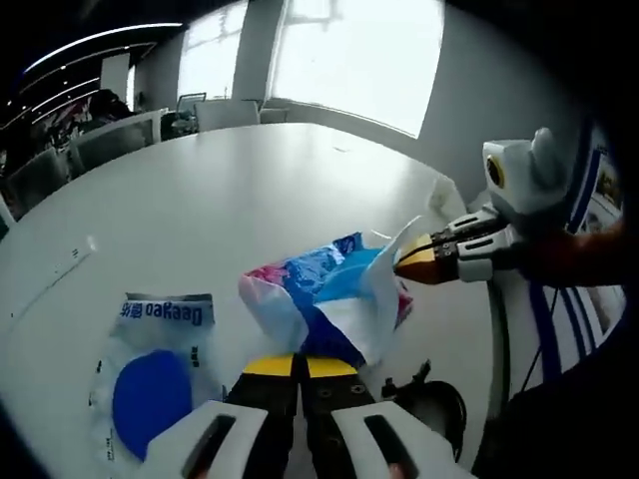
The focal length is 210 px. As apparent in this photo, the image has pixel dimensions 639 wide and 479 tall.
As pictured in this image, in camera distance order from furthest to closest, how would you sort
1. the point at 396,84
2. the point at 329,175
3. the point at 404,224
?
1. the point at 396,84
2. the point at 329,175
3. the point at 404,224

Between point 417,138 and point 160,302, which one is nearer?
point 160,302

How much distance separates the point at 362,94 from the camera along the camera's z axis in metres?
1.631

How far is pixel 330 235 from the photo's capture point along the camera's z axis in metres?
0.308

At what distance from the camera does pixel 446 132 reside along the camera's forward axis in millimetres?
1336

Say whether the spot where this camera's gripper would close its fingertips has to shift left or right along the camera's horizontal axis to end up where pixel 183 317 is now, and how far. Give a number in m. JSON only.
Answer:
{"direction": "left", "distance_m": 0.115}

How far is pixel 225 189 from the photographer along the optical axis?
370 mm

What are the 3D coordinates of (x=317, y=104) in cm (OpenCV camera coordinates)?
(6.8, -169.5, 195.7)

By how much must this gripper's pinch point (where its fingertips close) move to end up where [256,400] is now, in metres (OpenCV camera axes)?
(-0.018, 0.003, -0.061)

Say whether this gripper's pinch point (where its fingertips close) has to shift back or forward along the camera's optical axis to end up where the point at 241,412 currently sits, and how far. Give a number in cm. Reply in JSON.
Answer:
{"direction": "back", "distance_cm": 7.1}

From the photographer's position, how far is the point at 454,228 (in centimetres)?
16.3

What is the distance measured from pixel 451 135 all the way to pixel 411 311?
6.255 ft

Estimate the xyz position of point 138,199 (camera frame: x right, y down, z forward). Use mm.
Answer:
(-360, -116, 323)

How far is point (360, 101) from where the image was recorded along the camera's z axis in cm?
168.9

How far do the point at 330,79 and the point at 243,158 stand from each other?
2.043m

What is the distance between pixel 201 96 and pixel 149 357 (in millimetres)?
3384

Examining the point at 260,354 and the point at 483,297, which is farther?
the point at 483,297

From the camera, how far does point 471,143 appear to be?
1.235 m

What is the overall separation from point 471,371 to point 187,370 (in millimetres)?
305

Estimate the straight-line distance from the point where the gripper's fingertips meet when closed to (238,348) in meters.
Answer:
0.086

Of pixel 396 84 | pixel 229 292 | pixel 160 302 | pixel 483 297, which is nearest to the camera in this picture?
pixel 160 302

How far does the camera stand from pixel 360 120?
1.775 meters

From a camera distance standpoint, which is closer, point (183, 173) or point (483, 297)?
point (483, 297)

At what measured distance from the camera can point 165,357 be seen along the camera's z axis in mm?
137

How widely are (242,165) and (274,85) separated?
2539 mm

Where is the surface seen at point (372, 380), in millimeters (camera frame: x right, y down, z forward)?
(57, 117, 166)

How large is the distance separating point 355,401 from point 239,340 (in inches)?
5.67
